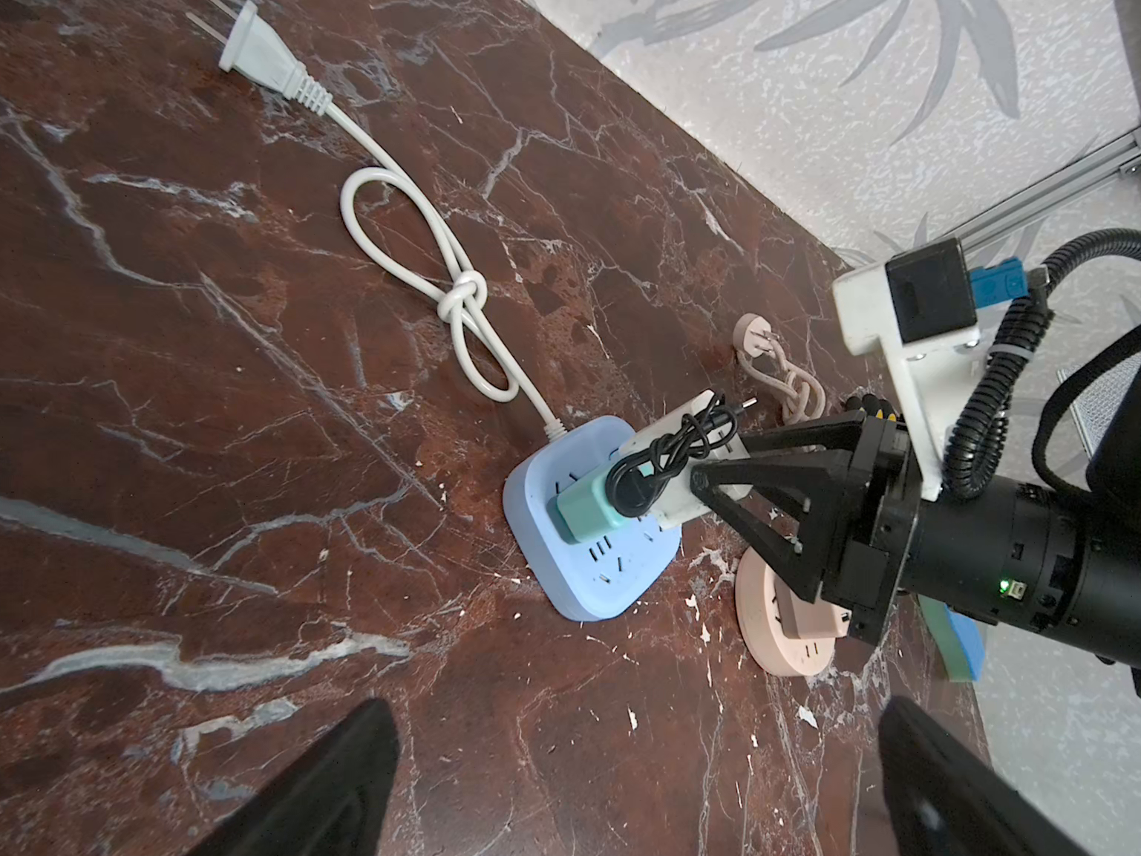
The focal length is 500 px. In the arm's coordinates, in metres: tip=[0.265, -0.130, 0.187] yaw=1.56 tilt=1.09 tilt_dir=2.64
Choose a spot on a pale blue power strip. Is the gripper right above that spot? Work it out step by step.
Pale blue power strip: at (605, 577)
Where the gripper would land: (362, 707)
Offset right in the picture ≈ 0.103 m
Offset up in the picture ≈ 0.060 m
Picture right, in the arm's axes = (cos(yaw), sin(yaw)) = (cos(1.56), sin(1.56)) = (0.011, 1.000)
Picture up, in the arm's axes = (-sin(yaw), cos(yaw)) = (-1.000, 0.011)
Move = offset right × picture right + offset up × picture up = 0.103 × (0.011, 1.000) + 0.060 × (-1.000, 0.011) = (-0.059, 0.104) m
New position = tip + move = (0.265, -0.130) + (-0.059, 0.104) = (0.206, -0.026) m
Distance to move = √((-0.059)² + 0.104²) = 0.120 m
Lined up (within 0.02 m)? 0.120 ≥ 0.02, so no
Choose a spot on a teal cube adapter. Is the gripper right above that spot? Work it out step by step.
Teal cube adapter: at (583, 506)
Where the gripper would land: (362, 707)
Offset right in the picture ≈ 0.064 m
Offset up in the picture ≈ 0.082 m
Picture right, in the arm's axes = (cos(yaw), sin(yaw)) = (cos(1.56), sin(1.56)) = (0.011, 1.000)
Picture up, in the arm's axes = (-sin(yaw), cos(yaw)) = (-1.000, 0.011)
Move = offset right × picture right + offset up × picture up = 0.064 × (0.011, 1.000) + 0.082 × (-1.000, 0.011) = (-0.081, 0.065) m
New position = tip + move = (0.265, -0.130) + (-0.081, 0.065) = (0.184, -0.065) m
Distance to move = √((-0.081)² + 0.065²) = 0.104 m
Lined up (within 0.02 m)? 0.104 ≥ 0.02, so no
